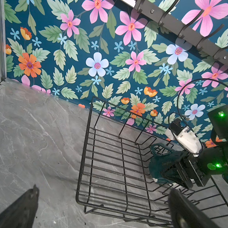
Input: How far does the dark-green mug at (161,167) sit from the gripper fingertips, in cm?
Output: 34.3 cm
